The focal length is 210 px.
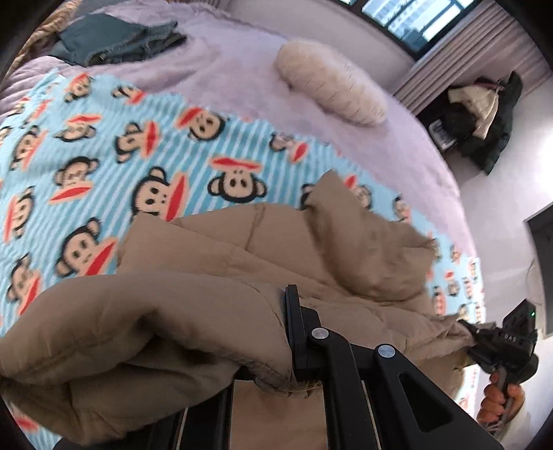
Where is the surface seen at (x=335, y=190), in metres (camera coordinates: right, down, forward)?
(0.067, -0.053, 0.237)

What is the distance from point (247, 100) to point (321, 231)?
0.984ft

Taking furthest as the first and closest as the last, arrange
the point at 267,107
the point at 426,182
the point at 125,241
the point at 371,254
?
the point at 426,182
the point at 267,107
the point at 371,254
the point at 125,241

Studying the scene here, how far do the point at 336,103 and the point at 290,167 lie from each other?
0.265m

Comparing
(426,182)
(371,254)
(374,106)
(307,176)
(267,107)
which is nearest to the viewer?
(371,254)

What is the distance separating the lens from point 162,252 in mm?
163

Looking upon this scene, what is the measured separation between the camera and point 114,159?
199 millimetres

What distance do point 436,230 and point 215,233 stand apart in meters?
0.561

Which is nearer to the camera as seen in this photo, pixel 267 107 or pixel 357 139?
pixel 267 107

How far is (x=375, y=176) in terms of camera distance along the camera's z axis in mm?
411

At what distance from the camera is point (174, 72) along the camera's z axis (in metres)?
0.303

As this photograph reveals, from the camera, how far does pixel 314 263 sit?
0.744 ft

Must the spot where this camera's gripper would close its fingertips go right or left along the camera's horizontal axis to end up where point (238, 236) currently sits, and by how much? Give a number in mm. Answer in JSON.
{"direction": "left", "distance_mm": 38}

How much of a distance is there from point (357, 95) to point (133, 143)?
467 mm

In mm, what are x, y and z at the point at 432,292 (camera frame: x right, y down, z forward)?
(333, 119, 361)

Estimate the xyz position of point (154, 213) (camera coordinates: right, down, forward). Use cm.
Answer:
(-13.7, -2.6, 20.8)

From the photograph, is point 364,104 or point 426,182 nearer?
point 364,104

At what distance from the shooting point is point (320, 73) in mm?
372

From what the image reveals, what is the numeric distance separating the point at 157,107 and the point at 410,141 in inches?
33.53

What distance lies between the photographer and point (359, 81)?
0.404 metres

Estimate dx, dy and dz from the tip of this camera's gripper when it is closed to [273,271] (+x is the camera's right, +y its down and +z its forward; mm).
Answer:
(-4, -3, 67)

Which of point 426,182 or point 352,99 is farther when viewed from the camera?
point 426,182

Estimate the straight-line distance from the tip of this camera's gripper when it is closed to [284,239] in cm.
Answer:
9.4

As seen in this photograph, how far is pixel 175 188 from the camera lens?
226 mm

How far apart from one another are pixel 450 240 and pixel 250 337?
2.228 ft

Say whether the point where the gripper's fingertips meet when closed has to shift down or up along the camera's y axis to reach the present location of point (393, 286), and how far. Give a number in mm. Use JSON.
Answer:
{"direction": "down", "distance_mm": 32}

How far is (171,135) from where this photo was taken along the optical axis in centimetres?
24.1
